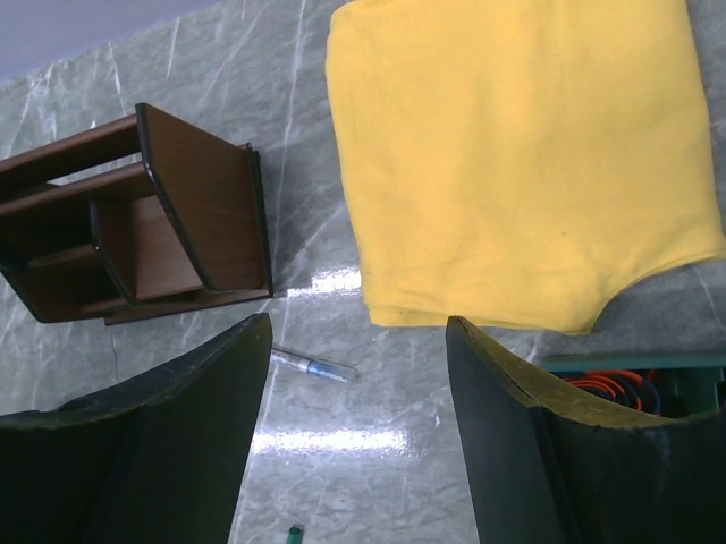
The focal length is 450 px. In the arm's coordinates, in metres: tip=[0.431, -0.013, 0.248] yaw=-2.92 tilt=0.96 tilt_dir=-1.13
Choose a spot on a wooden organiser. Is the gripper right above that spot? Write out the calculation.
Wooden organiser: pixel (160, 235)
Where the gripper would land: (454, 305)
Error right in the picture ≈ -0.217 m
Error up in the picture ≈ 0.056 m
Picture right, in the arm's axes = (cos(yaw), sin(yaw)) = (cos(-2.92), sin(-2.92)) = (-0.976, -0.220)
Picture up, in the arm's axes = (-sin(yaw), cos(yaw)) = (0.220, -0.976)
Move = error right · picture right + error up · picture up = -0.217 · (-0.976, -0.220) + 0.056 · (0.220, -0.976) = (0.224, -0.007) m
New position = tip + move = (0.431, -0.013) + (0.224, -0.007) = (0.655, -0.020) m
Length of the move = √(0.224² + (-0.007)²) = 0.224 m
Lined up (within 0.02 m)? 0.224 ≥ 0.02, so no
